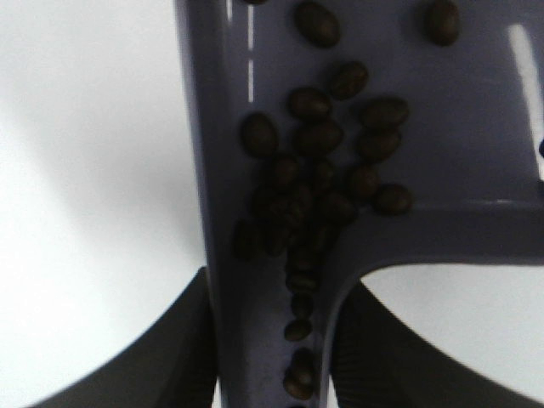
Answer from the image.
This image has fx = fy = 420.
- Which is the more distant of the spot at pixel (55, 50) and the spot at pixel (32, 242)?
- the spot at pixel (32, 242)
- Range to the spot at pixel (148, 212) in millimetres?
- 130 millimetres
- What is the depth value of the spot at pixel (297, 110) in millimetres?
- 101 millimetres
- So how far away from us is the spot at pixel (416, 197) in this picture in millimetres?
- 111 millimetres
